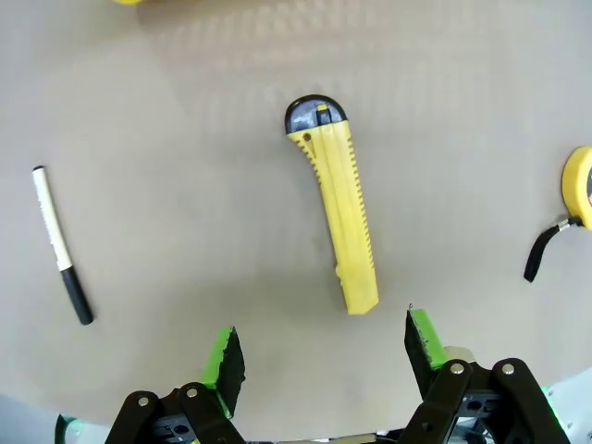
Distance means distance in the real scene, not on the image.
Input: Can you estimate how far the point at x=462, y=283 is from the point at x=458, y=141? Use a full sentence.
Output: From the point at x=458, y=141 to the point at x=462, y=283 it is 4.0 in.
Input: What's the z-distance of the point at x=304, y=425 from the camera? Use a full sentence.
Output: The point at x=304, y=425 is at a depth of 10.0 in.
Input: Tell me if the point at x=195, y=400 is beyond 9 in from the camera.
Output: no
